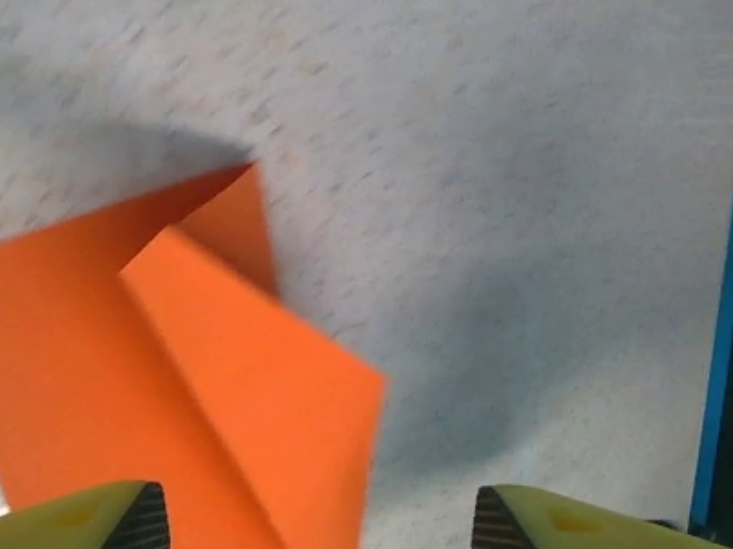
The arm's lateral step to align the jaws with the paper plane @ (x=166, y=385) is 4.3cm left.
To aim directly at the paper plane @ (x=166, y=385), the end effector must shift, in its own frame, down.
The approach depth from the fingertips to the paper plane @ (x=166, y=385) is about 9.2cm.
